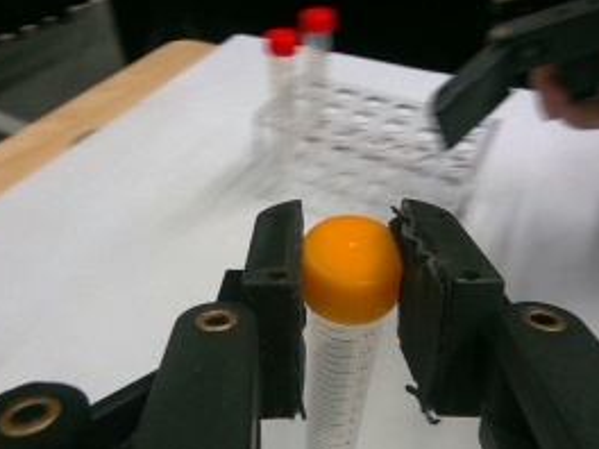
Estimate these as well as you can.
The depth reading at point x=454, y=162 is 31.0 cm.
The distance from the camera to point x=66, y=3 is 227.8 cm.
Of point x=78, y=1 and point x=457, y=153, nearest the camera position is point x=457, y=153.
